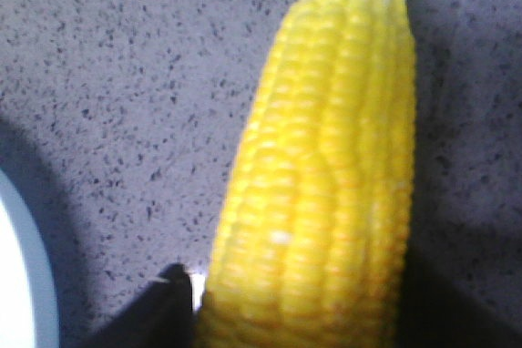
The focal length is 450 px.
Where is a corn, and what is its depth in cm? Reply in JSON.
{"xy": [298, 313], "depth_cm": 9.3}
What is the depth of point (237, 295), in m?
0.097
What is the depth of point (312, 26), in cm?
10.6
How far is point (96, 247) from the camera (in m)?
0.160
